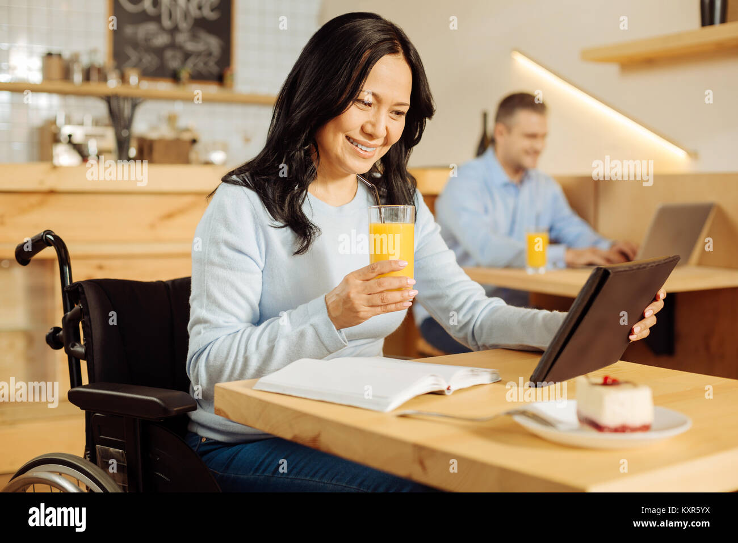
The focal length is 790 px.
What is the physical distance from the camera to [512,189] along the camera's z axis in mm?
3314

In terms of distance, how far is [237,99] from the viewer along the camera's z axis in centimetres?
545

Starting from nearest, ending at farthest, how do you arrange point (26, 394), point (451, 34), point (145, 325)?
point (145, 325) < point (26, 394) < point (451, 34)

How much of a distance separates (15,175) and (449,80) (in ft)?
8.89

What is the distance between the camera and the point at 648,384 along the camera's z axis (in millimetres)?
1134

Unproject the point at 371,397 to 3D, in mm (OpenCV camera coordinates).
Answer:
(3, 152, 953)

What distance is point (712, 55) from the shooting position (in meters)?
3.11

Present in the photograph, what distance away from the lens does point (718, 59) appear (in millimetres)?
3088

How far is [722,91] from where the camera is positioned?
309 centimetres

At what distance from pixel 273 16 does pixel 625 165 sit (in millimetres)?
3333

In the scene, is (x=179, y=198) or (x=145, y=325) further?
(x=179, y=198)

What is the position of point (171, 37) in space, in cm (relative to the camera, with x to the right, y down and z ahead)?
(-138, -163, 551)

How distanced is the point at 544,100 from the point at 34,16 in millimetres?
3363

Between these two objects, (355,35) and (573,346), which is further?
(355,35)

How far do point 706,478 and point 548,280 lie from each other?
64.2 inches

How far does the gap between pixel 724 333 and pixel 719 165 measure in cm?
68

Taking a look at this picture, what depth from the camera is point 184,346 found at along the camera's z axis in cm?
147

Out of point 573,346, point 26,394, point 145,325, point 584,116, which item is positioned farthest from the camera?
point 584,116

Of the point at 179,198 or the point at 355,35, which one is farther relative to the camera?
the point at 179,198

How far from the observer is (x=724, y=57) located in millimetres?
3061

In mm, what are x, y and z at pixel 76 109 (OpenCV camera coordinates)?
(-1917, -1058, 5172)

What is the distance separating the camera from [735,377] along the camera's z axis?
2.83m

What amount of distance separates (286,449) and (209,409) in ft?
0.60
